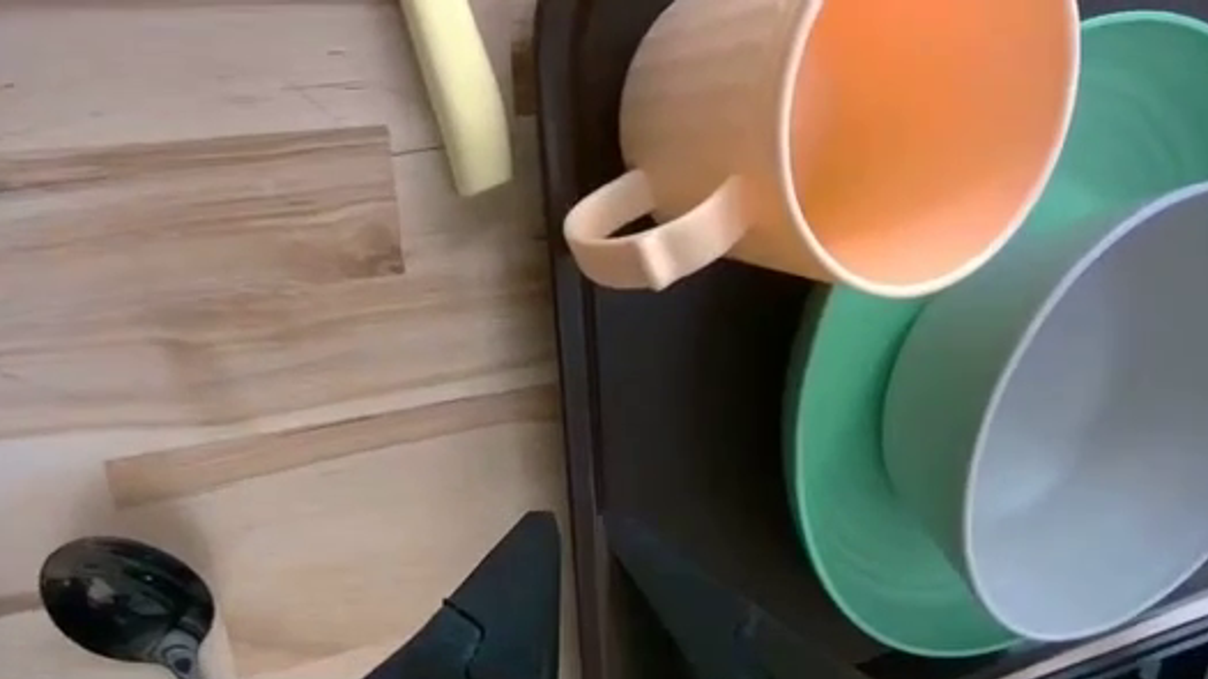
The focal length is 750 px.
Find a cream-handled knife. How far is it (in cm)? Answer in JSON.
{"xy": [456, 70], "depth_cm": 20.6}
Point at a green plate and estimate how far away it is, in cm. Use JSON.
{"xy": [1158, 134], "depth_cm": 29.3}
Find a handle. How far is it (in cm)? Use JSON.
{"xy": [645, 261], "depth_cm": 17.1}
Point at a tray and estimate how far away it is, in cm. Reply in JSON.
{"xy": [673, 394], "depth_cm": 27.7}
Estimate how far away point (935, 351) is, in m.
0.270
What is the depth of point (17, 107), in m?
0.188
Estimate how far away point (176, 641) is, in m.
0.237
